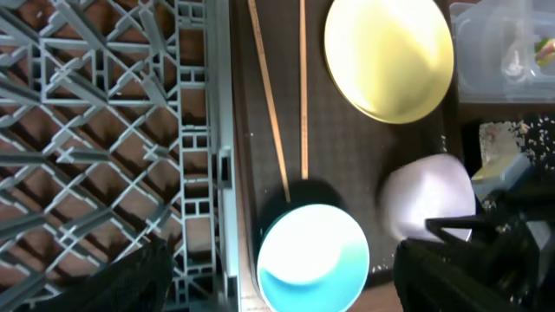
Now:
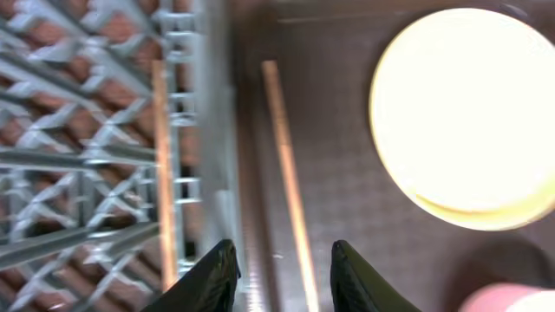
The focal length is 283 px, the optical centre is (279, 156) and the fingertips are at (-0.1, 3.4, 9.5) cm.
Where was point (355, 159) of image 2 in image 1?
[311, 72]
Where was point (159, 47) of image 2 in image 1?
out of view
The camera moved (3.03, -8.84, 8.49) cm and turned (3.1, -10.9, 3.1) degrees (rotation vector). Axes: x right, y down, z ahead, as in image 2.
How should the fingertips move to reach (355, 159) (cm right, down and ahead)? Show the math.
Same point in image 1: (311, 72)
Lens distortion: small
Corrected for the turn = (311, 72) rotated by (-3.1, 10.9, -3.1) degrees = (362, 82)
Shift in y = 82 - 159 = -77 px
Pixels from centre = 82 - 156 = -74 px
Depth = (focal length × move down - pixels from centre × move ahead) / shift = (283 × (-8.84) - (-74) × 8.49) / (-77) = (-2501.72 - (-628.26)) / (-77) = -1873.46 / (-77) = 24.3 cm
Right of the camera = (x - centre x) × depth / focal length = (355 - 279) × 24.3 / 283 = 6.5 cm
Down from the camera = (y - centre y) × depth / focal length = (159 - 156) × 24.3 / 283 = 0.3 cm
Offset = (right, down, depth) - fingertips = (6.5, 0.3, 24.3) - (-0.1, 3.4, 9.5) = (6.6, -3.1, 14.8) cm
Would the fingertips close on that exact spot? no
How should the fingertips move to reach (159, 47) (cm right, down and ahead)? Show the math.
Same point in image 1: out of view, so can't triangulate
Estimated depth ≈ 22.6 cm
Right of the camera ≈ -9.7 cm
Down from the camera ≈ -8.8 cm
Offset = (right, down, depth) - fingertips = (-9.7, -8.8, 22.6) - (-0.1, 3.4, 9.5) = (-9.6, -12.2, 13.1) cm
Would the fingertips close on that exact spot? no
